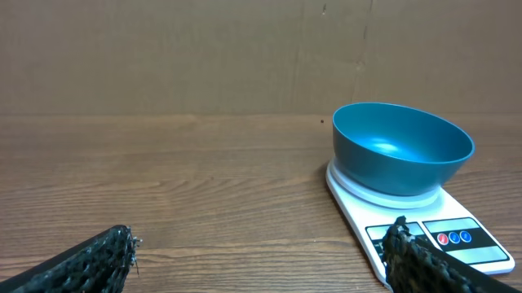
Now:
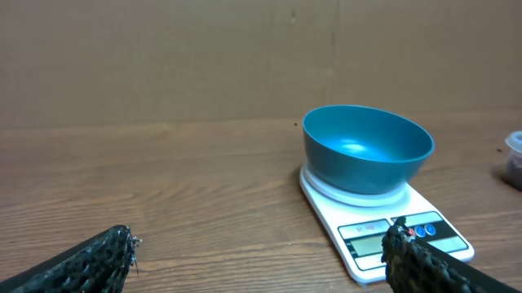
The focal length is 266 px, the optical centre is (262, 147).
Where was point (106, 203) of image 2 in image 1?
[135, 189]
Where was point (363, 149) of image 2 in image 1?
[396, 149]
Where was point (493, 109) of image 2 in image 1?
out of view
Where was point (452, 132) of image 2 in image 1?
[490, 135]
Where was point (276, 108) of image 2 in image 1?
[302, 104]
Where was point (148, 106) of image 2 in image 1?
[176, 97]
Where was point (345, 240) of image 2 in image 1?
[373, 241]
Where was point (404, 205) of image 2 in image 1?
[436, 209]
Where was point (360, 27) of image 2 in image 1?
[395, 22]
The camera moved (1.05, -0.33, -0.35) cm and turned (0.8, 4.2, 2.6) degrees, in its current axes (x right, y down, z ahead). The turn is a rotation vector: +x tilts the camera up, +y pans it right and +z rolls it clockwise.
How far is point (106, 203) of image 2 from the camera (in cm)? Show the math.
In image 1: (135, 189)
Lens distortion: small
With the camera's turn undone = (135, 189) rotated by (-0.8, -4.2, -2.6) degrees = (112, 201)
Disparity in x = 112 - 106 = 6 px, too small to triangulate
Depth by eye ≈ 35.9 cm
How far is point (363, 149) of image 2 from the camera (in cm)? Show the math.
In image 1: (396, 149)
Lens distortion: small
With the camera's turn undone = (396, 149) rotated by (-0.8, -4.2, -2.6) degrees = (372, 147)
Disparity in x = 372 - 363 = 9 px, too small to triangulate
Depth by eye ≈ 42.8 cm
